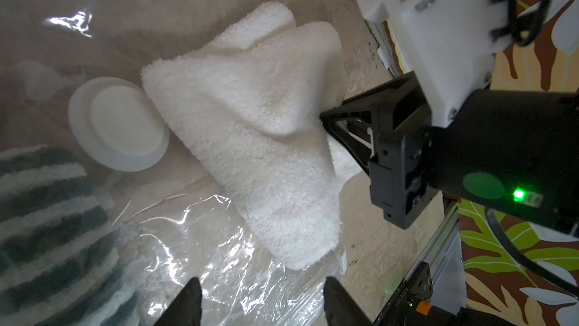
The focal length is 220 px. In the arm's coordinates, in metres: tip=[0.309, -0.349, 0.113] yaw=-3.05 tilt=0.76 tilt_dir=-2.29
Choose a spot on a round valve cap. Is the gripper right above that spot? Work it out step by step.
Round valve cap: at (117, 123)
Where the gripper would land: (196, 236)
Gap right in the image ≈ -0.055 m
Gap up in the image ≈ 0.073 m
Image right, in the arm's axes = (cos(yaw), sin(yaw)) = (cos(-3.05), sin(-3.05)) = (-0.996, -0.091)
Image up, in the arm's axes = (-sin(yaw), cos(yaw)) = (0.091, -0.996)
Move = gap right × image right + gap up × image up = -0.055 × (-0.996, -0.091) + 0.073 × (0.091, -0.996) = (0.061, -0.068) m
Goal = tip + move = (0.309, -0.349) + (0.061, -0.068) = (0.370, -0.417) m
Distance to move = √(0.061² + (-0.068)²) = 0.091 m
Lined up (within 0.02 m)? 0.091 ≥ 0.02, so no
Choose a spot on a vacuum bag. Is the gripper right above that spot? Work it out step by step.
Vacuum bag: at (226, 244)
Where the gripper would land: (196, 236)
Gap right in the image ≈ 0.026 m
Gap up in the image ≈ -0.011 m
Image right, in the arm's axes = (cos(yaw), sin(yaw)) = (cos(-3.05), sin(-3.05)) = (-0.996, -0.091)
Image up, in the arm's axes = (-sin(yaw), cos(yaw)) = (0.091, -0.996)
Move = gap right × image right + gap up × image up = 0.026 × (-0.996, -0.091) + (-0.011) × (0.091, -0.996) = (-0.027, 0.009) m
Goal = tip + move = (0.309, -0.349) + (-0.027, 0.009) = (0.282, -0.340) m
Distance to move = √((-0.027)² + 0.009²) = 0.028 m
Lined up (within 0.02 m)? 0.028 ≥ 0.02, so no
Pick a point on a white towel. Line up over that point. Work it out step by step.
White towel: at (249, 136)
Where the gripper would land: (196, 236)
Gap right in the image ≈ 0.021 m
Gap up in the image ≈ 0.071 m
Image right, in the arm's axes = (cos(yaw), sin(yaw)) = (cos(-3.05), sin(-3.05)) = (-0.996, -0.091)
Image up, in the arm's axes = (-sin(yaw), cos(yaw)) = (0.091, -0.996)
Move = gap right × image right + gap up × image up = 0.021 × (-0.996, -0.091) + 0.071 × (0.091, -0.996) = (-0.014, -0.073) m
Goal = tip + move = (0.309, -0.349) + (-0.014, -0.073) = (0.295, -0.422) m
Distance to move = √((-0.014)² + (-0.073)²) = 0.074 m
Lined up before the move (within 0.02 m)? 0.074 ≥ 0.02, so no
